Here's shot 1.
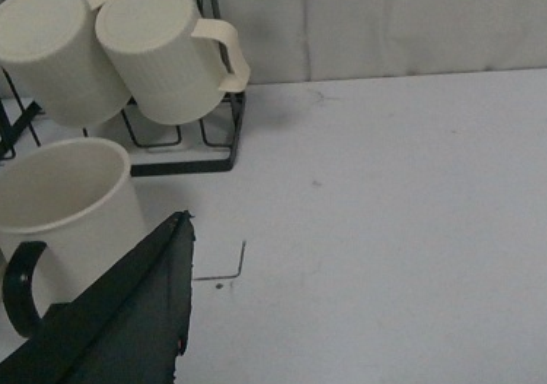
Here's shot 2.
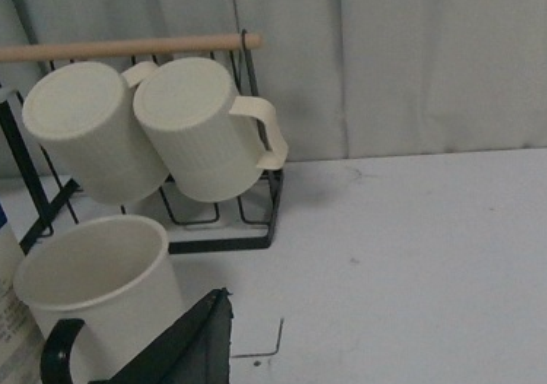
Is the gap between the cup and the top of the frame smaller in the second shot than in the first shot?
no

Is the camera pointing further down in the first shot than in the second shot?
yes

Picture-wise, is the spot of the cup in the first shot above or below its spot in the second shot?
above

